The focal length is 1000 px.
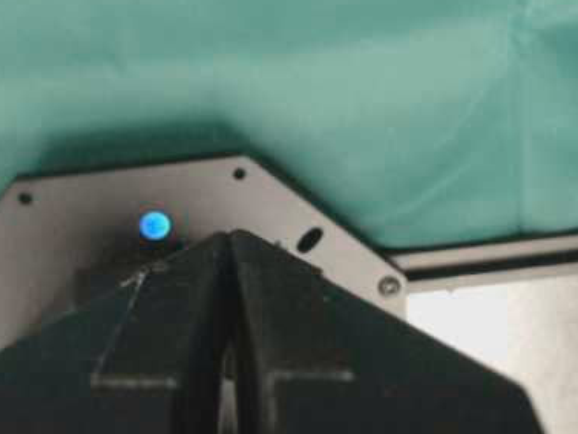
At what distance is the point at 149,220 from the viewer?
0.360m

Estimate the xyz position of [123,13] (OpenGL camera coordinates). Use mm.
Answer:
(-58, 72, -347)

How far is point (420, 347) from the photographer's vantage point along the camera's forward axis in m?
0.103

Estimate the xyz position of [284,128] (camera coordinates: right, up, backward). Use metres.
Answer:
(-0.002, 0.033, -0.372)

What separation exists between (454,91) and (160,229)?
4.75 inches

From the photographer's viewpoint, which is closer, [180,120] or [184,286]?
[184,286]

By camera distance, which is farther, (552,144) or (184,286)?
(552,144)

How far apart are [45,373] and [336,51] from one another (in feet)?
0.929

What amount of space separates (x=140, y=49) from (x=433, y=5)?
4.16 inches

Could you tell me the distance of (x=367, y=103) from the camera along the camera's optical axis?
37.2 centimetres

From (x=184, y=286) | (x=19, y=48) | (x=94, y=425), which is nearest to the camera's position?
(x=94, y=425)

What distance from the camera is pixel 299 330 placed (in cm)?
10.8

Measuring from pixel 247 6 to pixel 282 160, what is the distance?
60 millimetres

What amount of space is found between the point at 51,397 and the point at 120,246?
28.4 cm

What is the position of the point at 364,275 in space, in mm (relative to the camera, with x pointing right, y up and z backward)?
(28, -22, -376)

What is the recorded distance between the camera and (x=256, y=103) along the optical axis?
0.367 metres

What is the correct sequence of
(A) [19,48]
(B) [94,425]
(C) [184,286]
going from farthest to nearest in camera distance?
1. (A) [19,48]
2. (C) [184,286]
3. (B) [94,425]

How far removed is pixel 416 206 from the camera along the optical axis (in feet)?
1.287

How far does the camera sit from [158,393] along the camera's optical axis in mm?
90

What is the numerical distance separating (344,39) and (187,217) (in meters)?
0.086

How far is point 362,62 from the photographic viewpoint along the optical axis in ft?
1.199

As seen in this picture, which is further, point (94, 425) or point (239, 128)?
point (239, 128)

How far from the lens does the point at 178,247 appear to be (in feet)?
1.202
